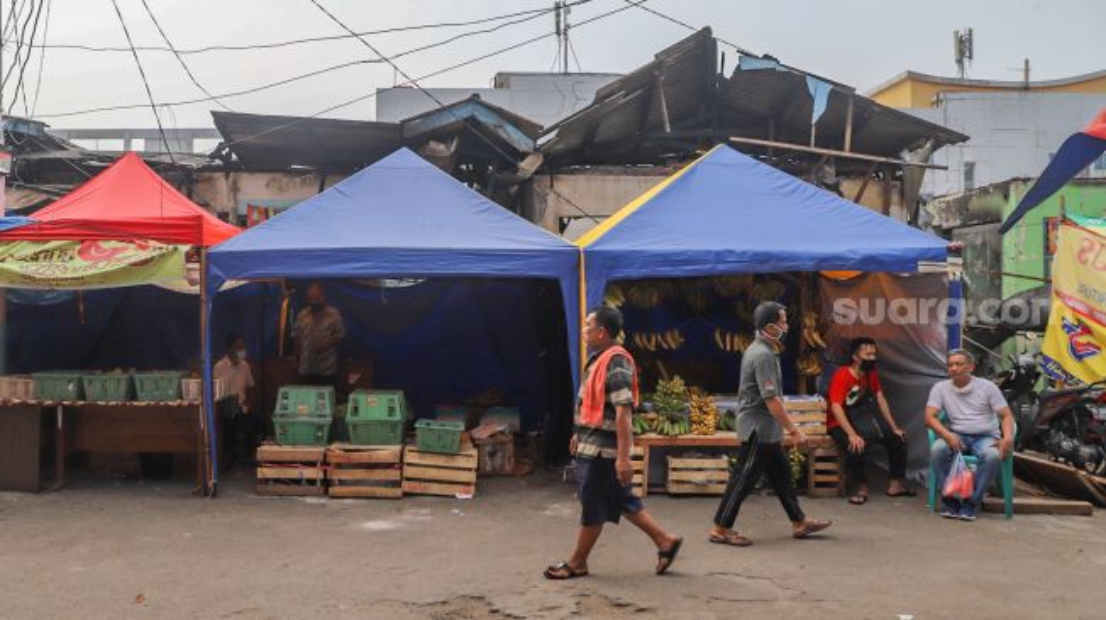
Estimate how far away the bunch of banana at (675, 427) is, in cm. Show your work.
Endpoints: (656, 425), (689, 428)
Real size ~ 31.3 cm
Apparent size = sqrt((689 - 656)**2 + (428 - 425)**2) = 33 px
Focal length ~ 910 px
Depth = focal length * real size / apparent size = 910 * 31.3 / 33 = 863.1 cm
